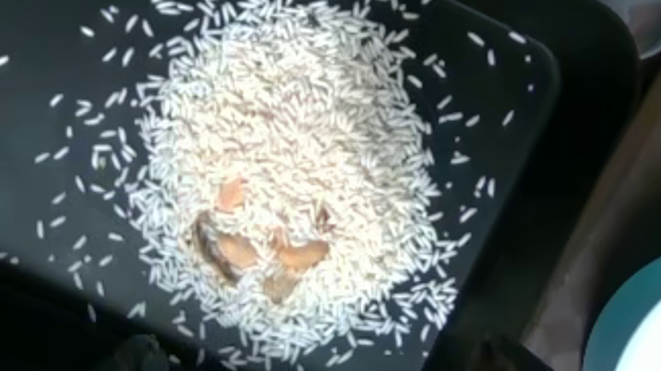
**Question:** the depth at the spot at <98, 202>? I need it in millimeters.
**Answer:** 242 mm.

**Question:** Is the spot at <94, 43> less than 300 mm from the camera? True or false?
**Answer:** True.

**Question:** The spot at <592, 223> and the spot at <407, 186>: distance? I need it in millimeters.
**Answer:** 71 mm.

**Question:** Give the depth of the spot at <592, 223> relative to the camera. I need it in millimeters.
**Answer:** 250 mm.

